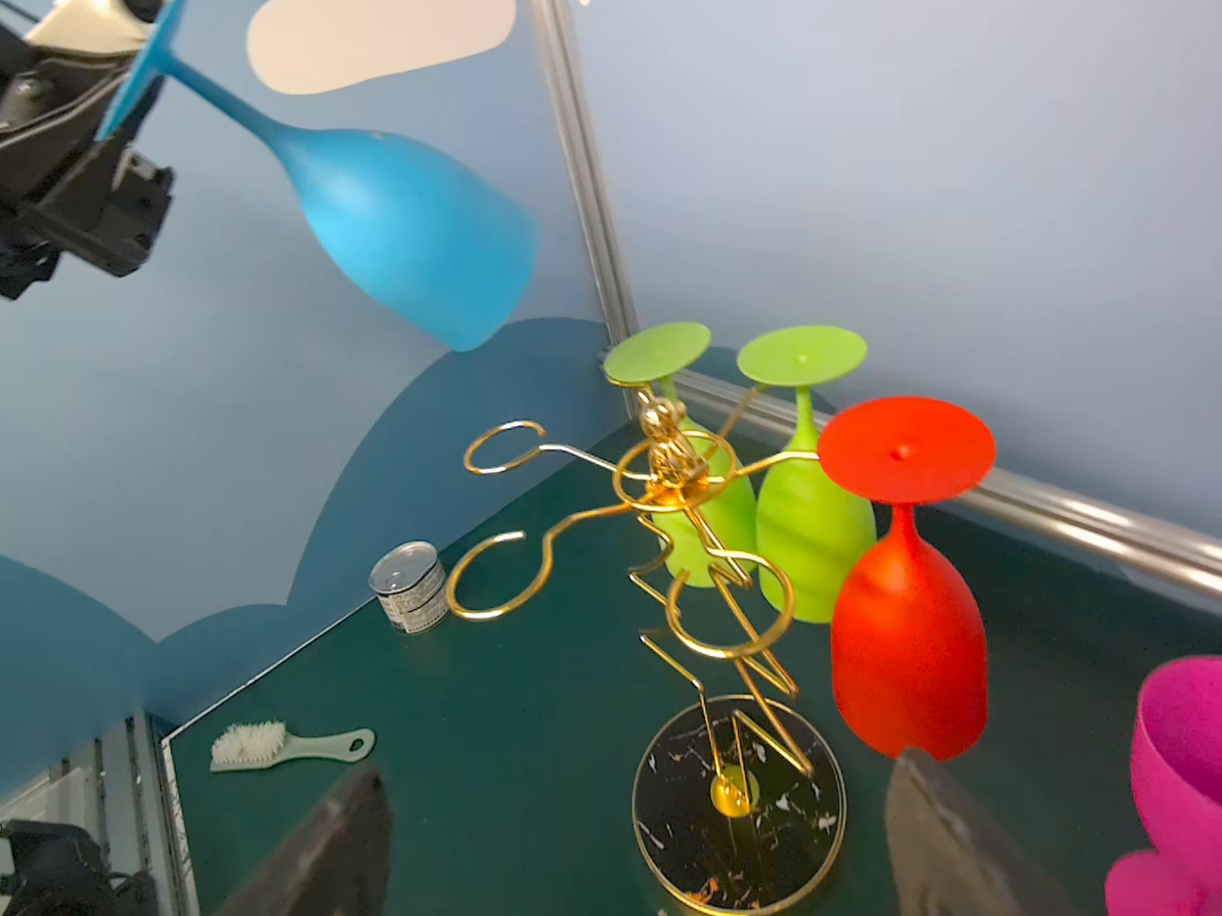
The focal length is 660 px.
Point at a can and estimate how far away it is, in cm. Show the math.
Position in the image: (407, 578)
Opposite edges: (393, 548), (432, 625)
Size in pixels = √((432 − 393)² + (625 − 548)²) = 86 px
True size ≈ 9.4 cm
Distance from the camera = focal length × true size ÷ size in pixels = 660 × 9.4 ÷ 86 = 72.1 cm
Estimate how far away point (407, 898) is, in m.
0.499
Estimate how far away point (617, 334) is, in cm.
100.6
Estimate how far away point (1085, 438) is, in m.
0.561
